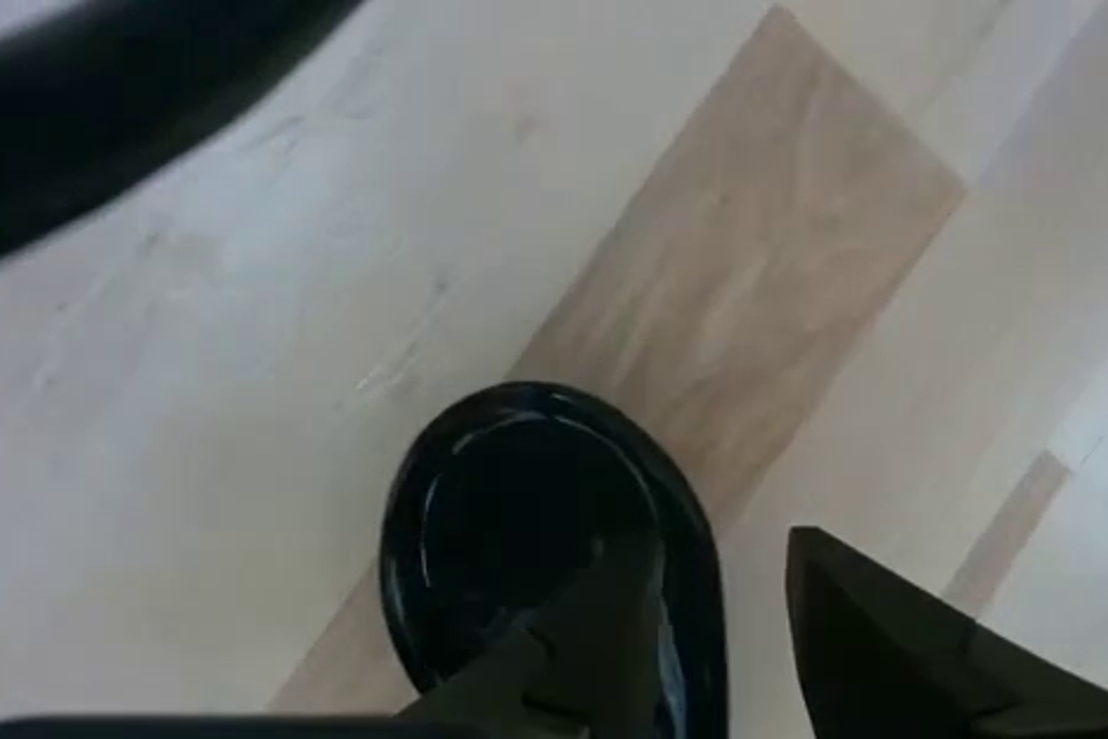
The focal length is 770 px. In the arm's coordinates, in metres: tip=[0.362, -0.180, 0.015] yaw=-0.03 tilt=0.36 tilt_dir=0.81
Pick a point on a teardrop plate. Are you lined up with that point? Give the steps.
Teardrop plate: pixel (548, 534)
Where the gripper would land: (716, 557)
Error right in the image: about -0.024 m
Error up in the image: about 0.003 m
Image right, in the arm's axes = (cos(yaw), sin(yaw)) = (cos(-0.03), sin(-0.03)) = (1.000, -0.030)
Image up, in the arm's axes = (-sin(yaw), cos(yaw)) = (0.030, 1.000)
Move = error right * image right + error up * image up = -0.024 * (1.000, -0.030) + 0.003 * (0.030, 1.000) = (-0.024, 0.004) m
Target = tip + move = (0.362, -0.180) + (-0.024, 0.004) = (0.338, -0.176) m
Distance to move = sqrt((-0.024)^2 + 0.004^2) = 0.024 m
Lined up (within 0.02 m)? 0.024 >= 0.02, so no
